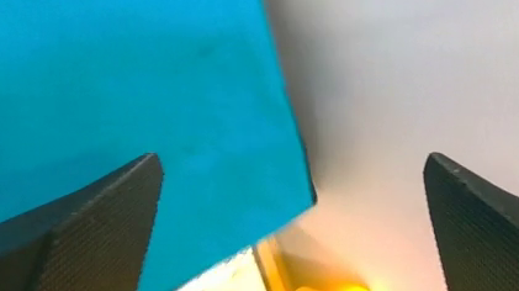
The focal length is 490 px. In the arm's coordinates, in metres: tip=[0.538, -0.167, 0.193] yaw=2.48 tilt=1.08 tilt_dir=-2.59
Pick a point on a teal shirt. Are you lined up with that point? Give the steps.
Teal shirt: at (62, 22)
Where the gripper would land if lowered vertically: (187, 158)
Error right in the image ≈ -0.056 m
Error up in the image ≈ 0.057 m
Image right, in the arm's axes = (cos(yaw), sin(yaw)) = (cos(2.48), sin(2.48)) = (-0.789, 0.614)
Image up, in the arm's axes = (-sin(yaw), cos(yaw)) = (-0.614, -0.789)
Move = error right × image right + error up × image up = -0.056 × (-0.789, 0.614) + 0.057 × (-0.614, -0.789) = (0.009, -0.079) m
Goal = tip + move = (0.538, -0.167) + (0.009, -0.079) = (0.547, -0.246) m
Length of the move = √(0.009² + (-0.079)²) = 0.080 m
Lined up (within 0.02 m)? 0.080 ≥ 0.02, so no
